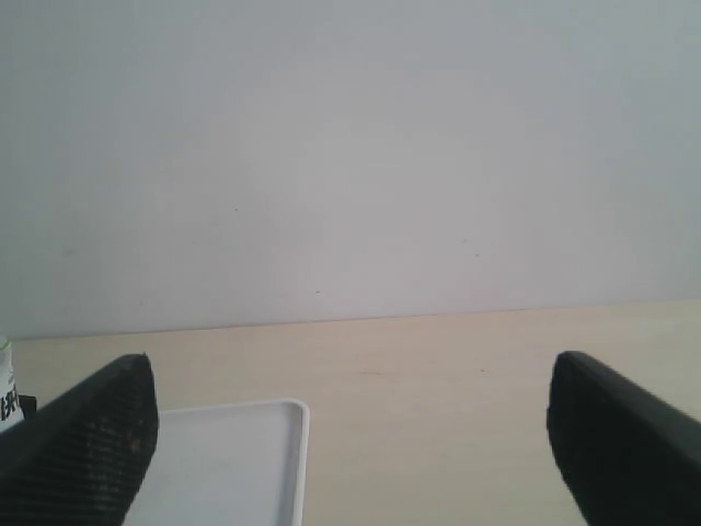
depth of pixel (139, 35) 61.8 centimetres
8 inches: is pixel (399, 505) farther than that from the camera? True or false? true
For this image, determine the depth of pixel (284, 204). 68.3 centimetres
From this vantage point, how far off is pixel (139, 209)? 70.0 centimetres
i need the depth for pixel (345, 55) 61.0 centimetres
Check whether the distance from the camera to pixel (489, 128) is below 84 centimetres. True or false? true
